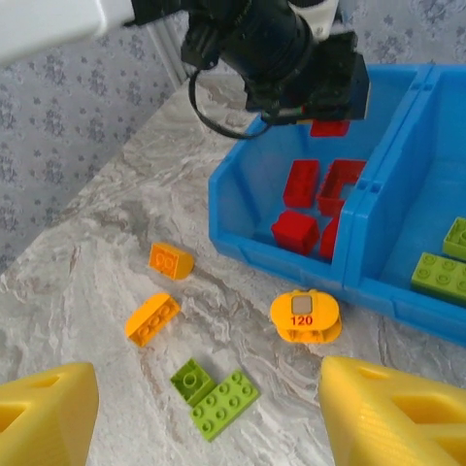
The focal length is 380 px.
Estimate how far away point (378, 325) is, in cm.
35.2
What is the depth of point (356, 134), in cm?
47.5
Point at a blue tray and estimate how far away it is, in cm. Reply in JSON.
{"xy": [433, 140], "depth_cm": 41.3}
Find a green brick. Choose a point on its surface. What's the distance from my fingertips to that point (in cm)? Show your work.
Where the fingertips would meet: at (207, 376), depth ~ 9.3 cm
Green brick: at (235, 393), depth ~ 35.1 cm
Ahead = object depth - fingertip depth = 35.1 - 9.3 = 25.8 cm
Right of the fingertips ~ 2.9 cm
Down from the fingertips ~ 11.4 cm
Distance = sqrt(ahead**2 + right**2 + down**2) = sqrt(25.8**2 + 2.9**2 + 11.4**2) = 28.4 cm
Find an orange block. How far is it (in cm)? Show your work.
Position in the image: (157, 311)
Edge pixels: (130, 338), (171, 297)
Span in the image = sqrt((171 - 130)**2 + (338 - 297)**2) = 58 px
Actual span ~ 6.3 cm
Distance = focal length * actual span / span in the image = 380 * 6.3 / 58 = 41.3 cm
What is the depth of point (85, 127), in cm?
70.9
